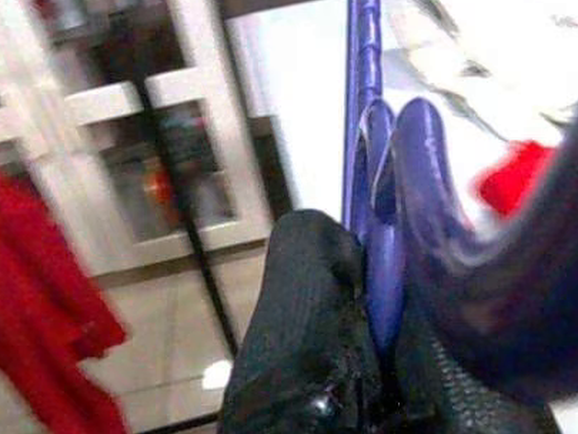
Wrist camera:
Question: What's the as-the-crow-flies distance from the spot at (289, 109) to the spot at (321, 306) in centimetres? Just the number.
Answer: 31.9

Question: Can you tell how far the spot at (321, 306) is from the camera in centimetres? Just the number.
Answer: 6.7

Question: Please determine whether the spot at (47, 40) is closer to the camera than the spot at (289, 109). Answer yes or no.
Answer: no

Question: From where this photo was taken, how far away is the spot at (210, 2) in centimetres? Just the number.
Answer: 96.0

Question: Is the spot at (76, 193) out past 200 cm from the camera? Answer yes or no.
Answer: no

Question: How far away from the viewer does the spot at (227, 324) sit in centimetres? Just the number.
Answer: 79.5

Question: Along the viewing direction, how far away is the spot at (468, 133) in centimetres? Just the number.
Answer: 31.2

